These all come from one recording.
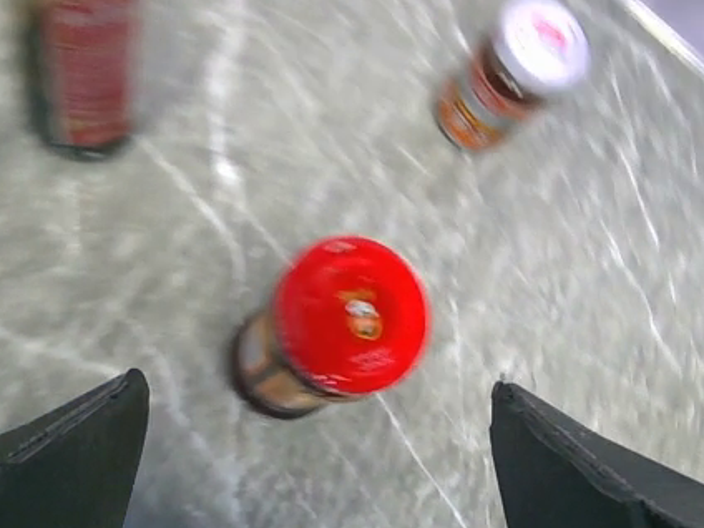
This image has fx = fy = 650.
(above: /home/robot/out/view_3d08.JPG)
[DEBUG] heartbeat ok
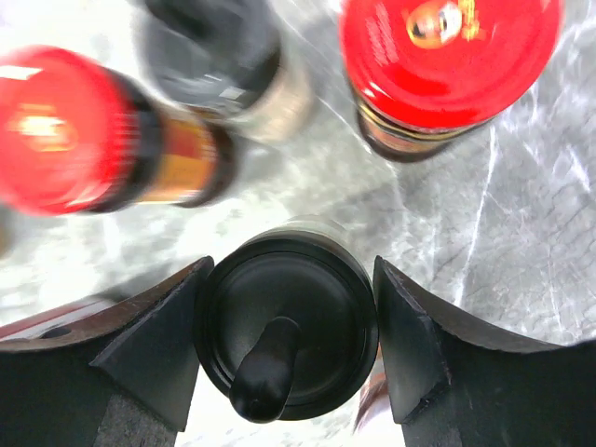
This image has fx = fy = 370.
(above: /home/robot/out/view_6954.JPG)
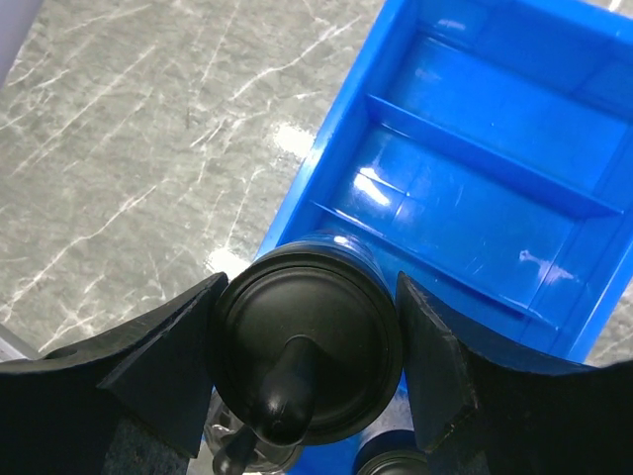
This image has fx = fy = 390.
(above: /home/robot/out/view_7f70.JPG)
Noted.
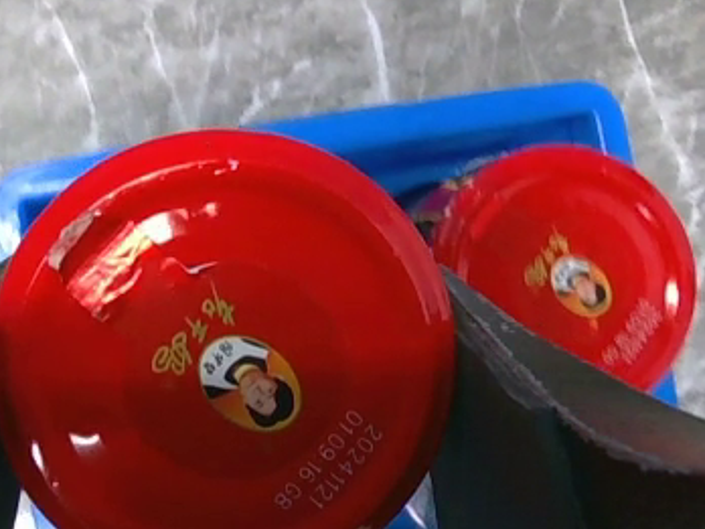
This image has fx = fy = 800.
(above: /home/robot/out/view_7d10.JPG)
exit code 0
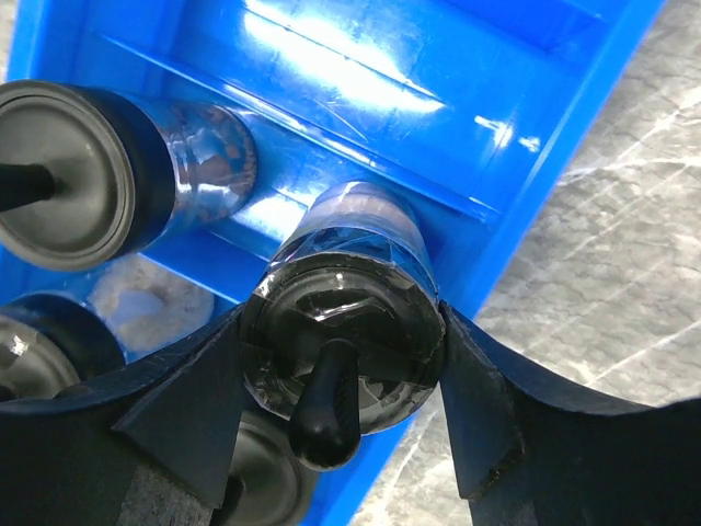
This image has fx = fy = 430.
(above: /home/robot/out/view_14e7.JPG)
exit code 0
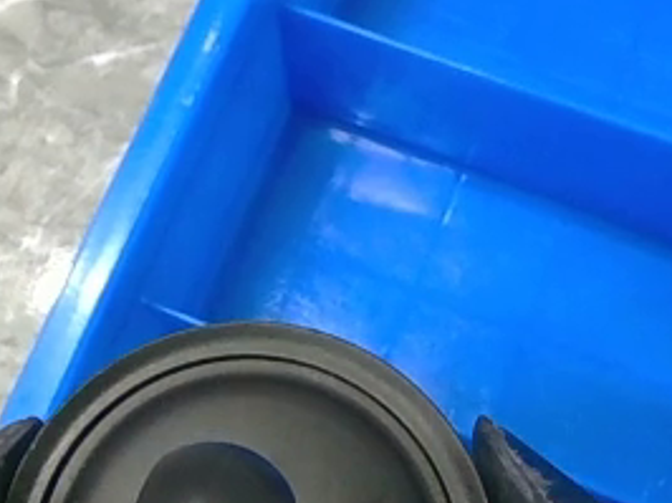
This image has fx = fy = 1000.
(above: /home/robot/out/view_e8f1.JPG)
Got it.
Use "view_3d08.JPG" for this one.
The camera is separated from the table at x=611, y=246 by 50.2 centimetres.
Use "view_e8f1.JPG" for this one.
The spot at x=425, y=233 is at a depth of 29.4 centimetres.
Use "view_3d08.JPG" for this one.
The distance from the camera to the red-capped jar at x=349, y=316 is 26.0 centimetres.
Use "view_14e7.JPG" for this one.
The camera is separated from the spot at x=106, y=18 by 17.7 centimetres.
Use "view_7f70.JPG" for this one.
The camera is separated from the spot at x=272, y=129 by 34.0 centimetres.
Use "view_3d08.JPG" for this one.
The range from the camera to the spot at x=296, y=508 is 36.0 centimetres.
